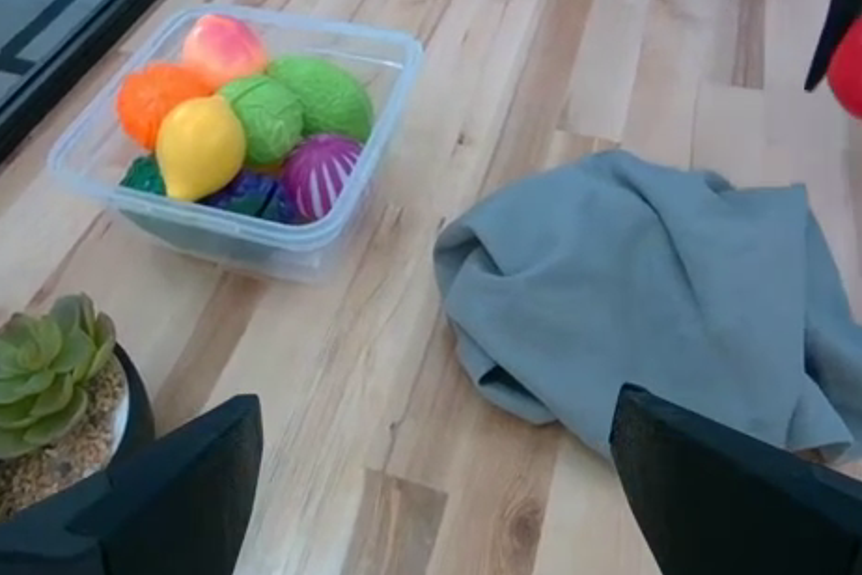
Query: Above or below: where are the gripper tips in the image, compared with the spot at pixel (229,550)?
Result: Above
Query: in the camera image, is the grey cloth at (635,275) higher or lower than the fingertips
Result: Higher
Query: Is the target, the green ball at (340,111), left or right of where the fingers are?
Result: Left
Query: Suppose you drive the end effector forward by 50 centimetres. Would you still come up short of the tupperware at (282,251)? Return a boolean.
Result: False
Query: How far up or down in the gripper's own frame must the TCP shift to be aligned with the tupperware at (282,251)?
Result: 2.1 centimetres down
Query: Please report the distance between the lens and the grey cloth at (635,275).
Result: 29.0 centimetres
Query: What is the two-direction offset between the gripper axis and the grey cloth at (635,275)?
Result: 11.3 centimetres right, 2.7 centimetres down
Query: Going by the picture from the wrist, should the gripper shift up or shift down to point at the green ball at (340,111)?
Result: Up
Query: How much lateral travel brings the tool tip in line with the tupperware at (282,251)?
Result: 5.9 centimetres left
